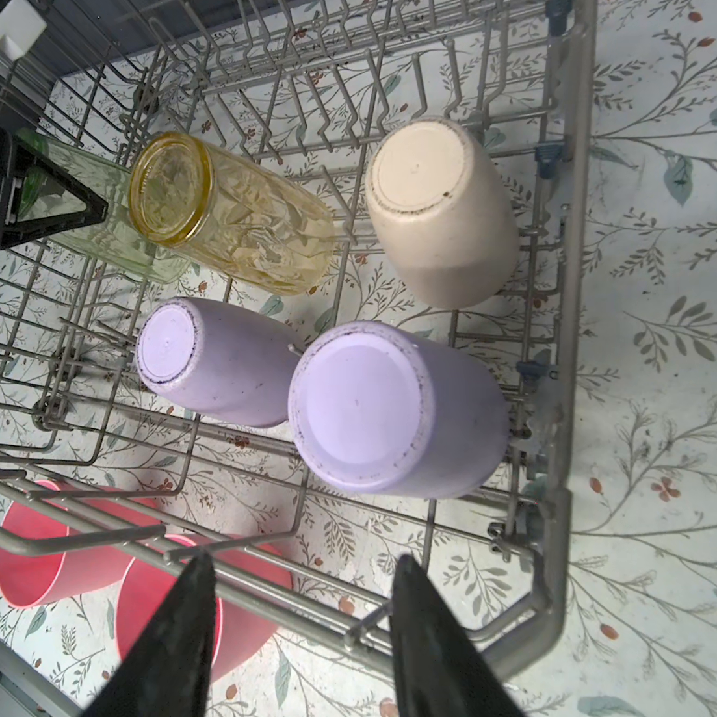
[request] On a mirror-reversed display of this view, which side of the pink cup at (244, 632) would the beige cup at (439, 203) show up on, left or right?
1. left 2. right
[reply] 1
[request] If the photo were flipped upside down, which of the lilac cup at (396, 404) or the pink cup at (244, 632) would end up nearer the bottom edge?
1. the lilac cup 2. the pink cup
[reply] 1
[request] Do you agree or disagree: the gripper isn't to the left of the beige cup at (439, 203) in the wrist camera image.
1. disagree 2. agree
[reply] 1
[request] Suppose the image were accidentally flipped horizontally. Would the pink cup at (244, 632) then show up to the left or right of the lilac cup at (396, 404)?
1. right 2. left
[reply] 1
